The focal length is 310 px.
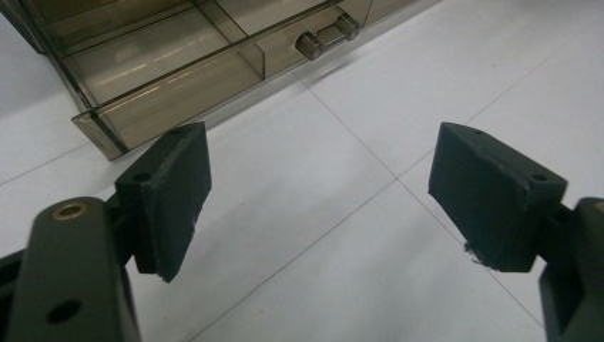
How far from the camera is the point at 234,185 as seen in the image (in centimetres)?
12.9

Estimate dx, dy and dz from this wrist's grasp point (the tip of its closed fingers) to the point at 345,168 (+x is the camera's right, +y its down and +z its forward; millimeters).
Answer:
(15, 4, 30)

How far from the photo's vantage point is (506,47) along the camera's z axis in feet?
0.60

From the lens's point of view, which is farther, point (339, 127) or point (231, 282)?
point (339, 127)

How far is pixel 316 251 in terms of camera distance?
120 millimetres

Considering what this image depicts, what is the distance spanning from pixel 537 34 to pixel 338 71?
13.5 cm

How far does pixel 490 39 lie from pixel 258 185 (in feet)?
0.55

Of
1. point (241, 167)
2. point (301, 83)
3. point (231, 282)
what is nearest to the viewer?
point (231, 282)

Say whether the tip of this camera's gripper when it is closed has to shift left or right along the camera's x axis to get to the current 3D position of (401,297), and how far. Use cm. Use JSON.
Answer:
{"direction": "right", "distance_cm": 3.2}

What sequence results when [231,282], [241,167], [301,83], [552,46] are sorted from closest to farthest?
1. [231,282]
2. [241,167]
3. [301,83]
4. [552,46]

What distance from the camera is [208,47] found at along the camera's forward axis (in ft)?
0.54

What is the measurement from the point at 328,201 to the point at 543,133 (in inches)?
4.71

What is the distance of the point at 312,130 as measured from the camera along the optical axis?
0.15m

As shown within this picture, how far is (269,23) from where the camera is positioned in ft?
0.58

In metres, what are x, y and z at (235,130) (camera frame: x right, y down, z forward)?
(-0.030, -0.019, 0.142)

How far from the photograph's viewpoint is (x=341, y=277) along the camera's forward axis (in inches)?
4.57

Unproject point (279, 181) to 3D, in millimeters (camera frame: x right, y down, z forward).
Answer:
(-9, 4, 132)

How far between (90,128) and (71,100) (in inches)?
1.95

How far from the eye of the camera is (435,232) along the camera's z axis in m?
0.13

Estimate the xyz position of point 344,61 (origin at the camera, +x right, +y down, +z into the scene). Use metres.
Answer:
(0.023, -0.059, 0.168)

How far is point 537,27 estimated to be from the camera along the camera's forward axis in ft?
0.64

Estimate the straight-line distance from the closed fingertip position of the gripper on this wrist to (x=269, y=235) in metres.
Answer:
0.04

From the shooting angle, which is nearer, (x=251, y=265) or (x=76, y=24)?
(x=251, y=265)

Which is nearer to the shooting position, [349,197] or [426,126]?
[349,197]

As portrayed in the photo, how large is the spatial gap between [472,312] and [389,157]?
69 mm

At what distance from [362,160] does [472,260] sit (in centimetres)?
6.0

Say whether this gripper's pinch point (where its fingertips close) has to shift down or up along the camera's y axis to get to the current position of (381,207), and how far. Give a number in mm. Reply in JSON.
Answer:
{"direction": "down", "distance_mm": 20}
